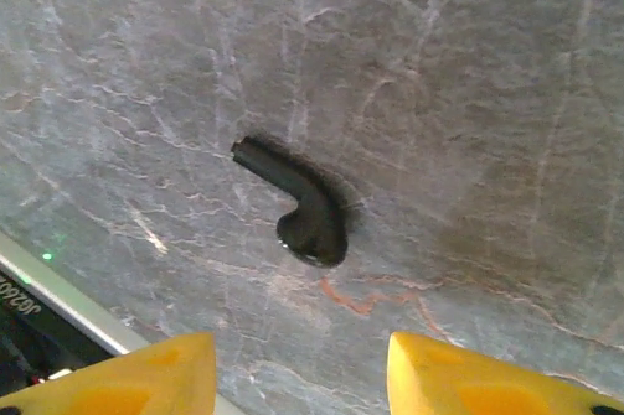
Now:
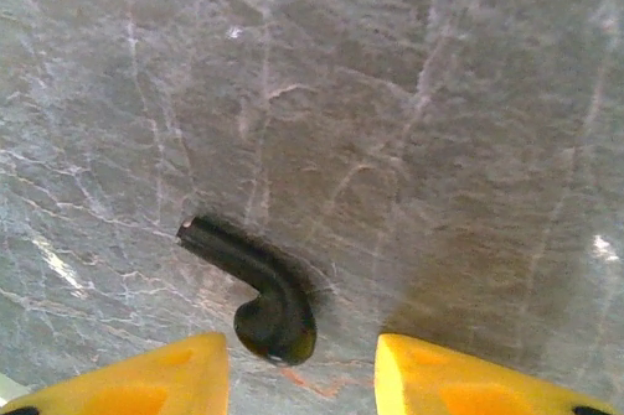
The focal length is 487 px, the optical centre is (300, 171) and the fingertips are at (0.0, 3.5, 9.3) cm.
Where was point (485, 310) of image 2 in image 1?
[499, 220]
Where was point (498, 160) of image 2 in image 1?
[502, 68]
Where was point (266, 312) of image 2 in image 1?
[303, 222]
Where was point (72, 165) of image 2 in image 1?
[149, 95]
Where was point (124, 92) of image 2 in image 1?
[190, 25]
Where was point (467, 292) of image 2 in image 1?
[481, 203]
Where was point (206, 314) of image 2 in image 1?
[257, 232]
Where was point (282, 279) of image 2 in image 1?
[318, 191]
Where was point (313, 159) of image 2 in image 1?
[343, 76]
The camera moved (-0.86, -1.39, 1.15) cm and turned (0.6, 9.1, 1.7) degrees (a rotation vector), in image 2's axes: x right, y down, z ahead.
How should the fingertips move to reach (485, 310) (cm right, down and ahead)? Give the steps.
Same point in image 1: (499, 220)
Lens distortion: small
Corrected for the turn = (499, 220) rotated by (-0.6, -9.1, -1.7) degrees = (415, 218)
Parallax in y = 218 − 310 = -92 px
Pixels from centre = 218 − 171 = 47 px
Depth = (focal length × move down − pixels from centre × move ahead) / parallax = (487 × (-1.39) − 47 × 1.15) / (-92) = (-676.93 − 54.05) / (-92) = -730.98 / (-92) = 7.9 cm
Right of the camera = (x − centre x) × depth / focal length = (485 − 300) × 7.9 / 487 = 3.0 cm
Down from the camera = (y − centre y) × depth / focal length = (310 − 171) × 7.9 / 487 = 2.3 cm
Offset = (right, down, depth) − fingertips = (3.0, 2.3, 7.9) − (0.0, 3.5, 9.3) = (3.0, -1.2, -1.4) cm
Between the fingers? maybe
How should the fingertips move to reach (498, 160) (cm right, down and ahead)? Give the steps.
Same point in image 1: (502, 68)
Lens distortion: small
Corrected for the turn = (502, 68) rotated by (-0.6, -9.1, -1.7) degrees = (413, 74)
Parallax in y = 74 − 160 = -86 px
Pixels from centre = 74 − 171 = -97 px
Depth = (focal length × move down − pixels from centre × move ahead) / parallax = (487 × (-1.39) − (-97) × 1.15) / (-86) = (-676.93 − (-111.55)) / (-86) = -565.38 / (-86) = 6.6 cm
Right of the camera = (x − centre x) × depth / focal length = (498 − 300) × 6.6 / 487 = 2.7 cm
Down from the camera = (y − centre y) × depth / focal length = (160 − 171) × 6.6 / 487 = -0.1 cm
Offset = (right, down, depth) − fingertips = (2.7, -0.1, 6.6) − (0.0, 3.5, 9.3) = (2.7, -3.6, -2.7) cm
Between the fingers? no
